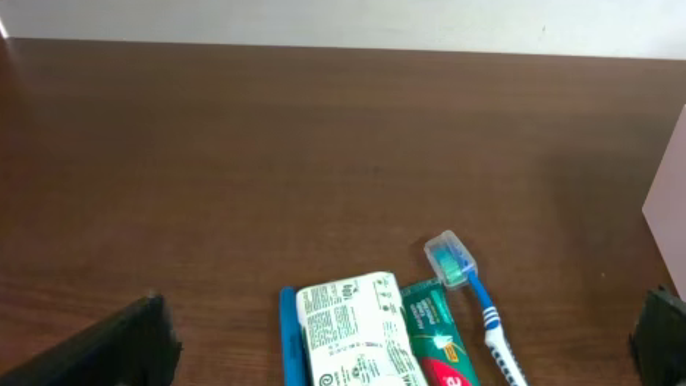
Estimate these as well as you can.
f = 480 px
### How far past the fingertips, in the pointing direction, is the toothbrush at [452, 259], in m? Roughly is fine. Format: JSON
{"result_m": 0.17}

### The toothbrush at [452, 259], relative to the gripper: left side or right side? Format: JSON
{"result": "right"}

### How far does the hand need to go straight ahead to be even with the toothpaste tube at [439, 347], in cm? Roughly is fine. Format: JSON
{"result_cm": 11}

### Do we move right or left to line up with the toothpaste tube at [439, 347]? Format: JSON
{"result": "right"}

